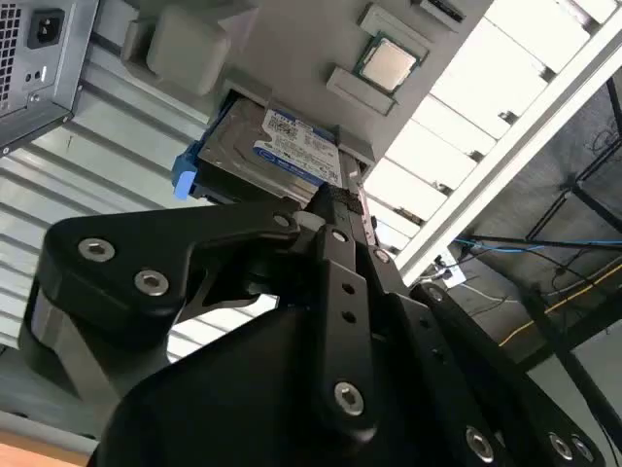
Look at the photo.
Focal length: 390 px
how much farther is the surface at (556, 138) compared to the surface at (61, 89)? approximately 34 inches
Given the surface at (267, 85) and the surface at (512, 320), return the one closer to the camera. the surface at (267, 85)
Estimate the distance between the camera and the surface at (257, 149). approximately 8 inches
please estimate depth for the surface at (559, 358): approximately 45 inches
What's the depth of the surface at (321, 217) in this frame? approximately 6 inches
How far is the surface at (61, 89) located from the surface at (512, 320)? approximately 67 inches
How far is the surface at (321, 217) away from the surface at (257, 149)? approximately 3 inches
